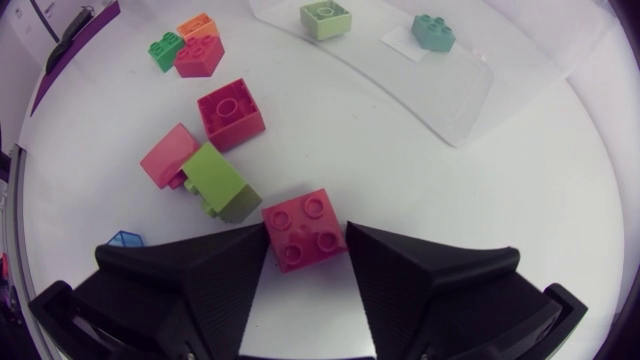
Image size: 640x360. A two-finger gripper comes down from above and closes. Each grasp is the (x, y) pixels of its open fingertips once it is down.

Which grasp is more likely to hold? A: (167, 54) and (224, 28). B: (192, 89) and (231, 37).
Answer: B

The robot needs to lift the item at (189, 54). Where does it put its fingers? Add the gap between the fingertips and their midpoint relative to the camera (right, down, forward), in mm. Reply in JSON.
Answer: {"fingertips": [[170, 77], [233, 45]], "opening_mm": 61, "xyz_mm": [-92, -91, 160]}

